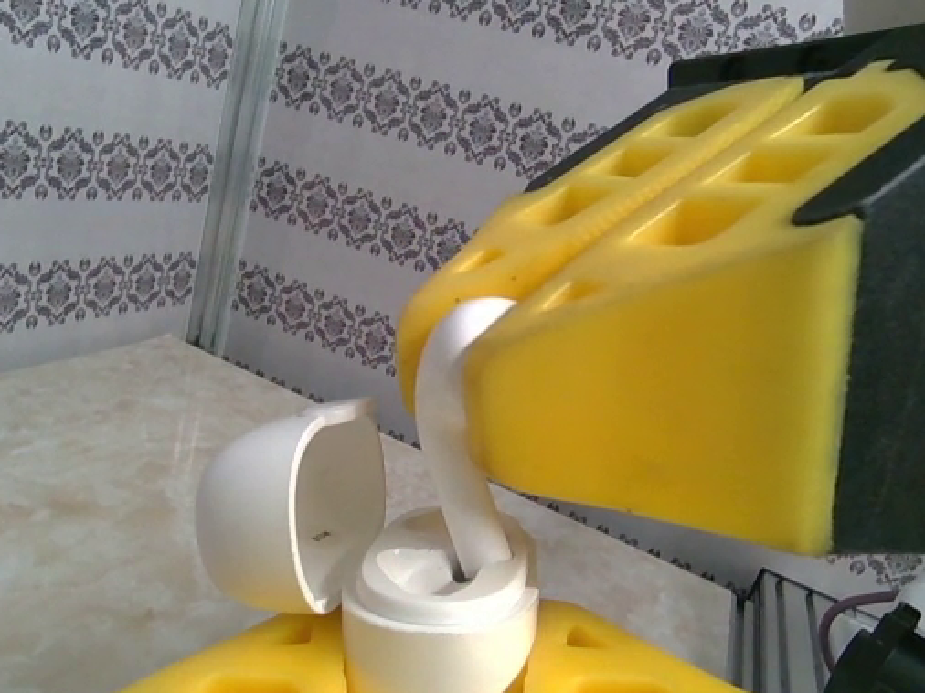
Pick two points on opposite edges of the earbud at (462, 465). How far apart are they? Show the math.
True size ≈ 3.0 cm
Opposite edges: (461, 571), (464, 302)
Apparent size = √((464 − 461)² + (571 − 302)²) = 269 px
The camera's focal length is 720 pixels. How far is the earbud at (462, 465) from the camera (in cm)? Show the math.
Distance from the camera = focal length × true size ÷ apparent size = 720 × 3.0 ÷ 269 = 8.0 cm
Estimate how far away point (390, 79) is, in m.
0.795
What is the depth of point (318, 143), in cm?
84.8
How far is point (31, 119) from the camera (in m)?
0.649
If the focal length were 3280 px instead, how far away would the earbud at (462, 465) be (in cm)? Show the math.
Distance from the camera = focal length × true size ÷ apparent size = 3280 × 3.0 ÷ 269 = 36.6 cm
